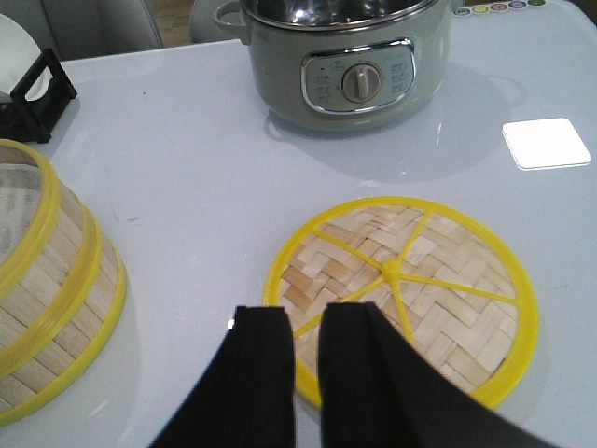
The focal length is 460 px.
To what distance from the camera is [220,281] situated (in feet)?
1.444

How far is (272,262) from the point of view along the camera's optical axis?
447 millimetres

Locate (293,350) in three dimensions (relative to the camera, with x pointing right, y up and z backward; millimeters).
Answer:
(0, -31, -106)

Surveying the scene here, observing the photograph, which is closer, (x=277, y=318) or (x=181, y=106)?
(x=277, y=318)

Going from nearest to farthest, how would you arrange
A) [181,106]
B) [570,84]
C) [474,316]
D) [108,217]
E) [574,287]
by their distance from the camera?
[474,316] → [574,287] → [108,217] → [570,84] → [181,106]

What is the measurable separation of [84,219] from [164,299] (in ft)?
0.334

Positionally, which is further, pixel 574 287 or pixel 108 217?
pixel 108 217

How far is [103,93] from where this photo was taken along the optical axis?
710 millimetres

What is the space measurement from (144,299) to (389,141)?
0.323 m

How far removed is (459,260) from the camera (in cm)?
38.2

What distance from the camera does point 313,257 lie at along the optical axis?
1.342 feet

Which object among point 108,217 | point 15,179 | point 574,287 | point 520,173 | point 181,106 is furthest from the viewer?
point 181,106

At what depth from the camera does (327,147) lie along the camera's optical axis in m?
0.553

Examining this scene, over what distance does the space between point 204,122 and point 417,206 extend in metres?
0.322

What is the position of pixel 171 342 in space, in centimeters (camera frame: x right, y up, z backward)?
(-10.8, -11.2, -40.3)

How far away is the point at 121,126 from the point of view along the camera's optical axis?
2.107 ft

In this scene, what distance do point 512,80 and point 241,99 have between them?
0.359 meters

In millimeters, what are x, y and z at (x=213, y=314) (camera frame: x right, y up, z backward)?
(-74, -91, -416)

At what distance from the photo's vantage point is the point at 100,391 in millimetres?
381

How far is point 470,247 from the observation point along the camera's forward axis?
39.5cm

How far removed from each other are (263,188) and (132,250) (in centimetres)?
15.4

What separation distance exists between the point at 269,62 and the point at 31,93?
0.349m

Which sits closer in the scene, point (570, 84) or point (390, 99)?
point (390, 99)
